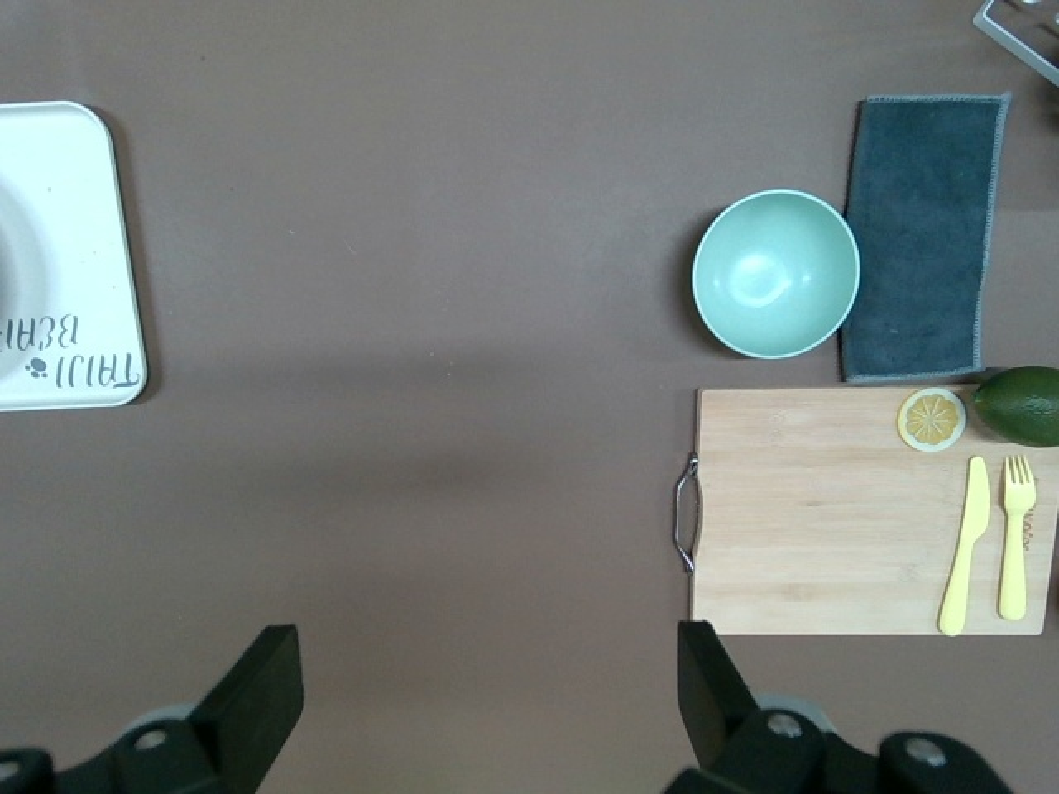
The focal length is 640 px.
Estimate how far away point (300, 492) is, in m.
0.60
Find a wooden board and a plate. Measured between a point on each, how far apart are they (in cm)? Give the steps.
Wooden board: pixel (829, 530), depth ≈ 58.6 cm
Plate: pixel (71, 339), depth ≈ 58.3 cm
Difference across the image ≈ 71.9 cm
Depth difference = 58.6 - 58.3 = 0.3 cm
Straight-line distance = √(difference across the image² + depth difference²) = √(71.9² + 0.3²) = 71.9 cm
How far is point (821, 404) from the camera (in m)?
0.57
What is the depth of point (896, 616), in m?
0.60
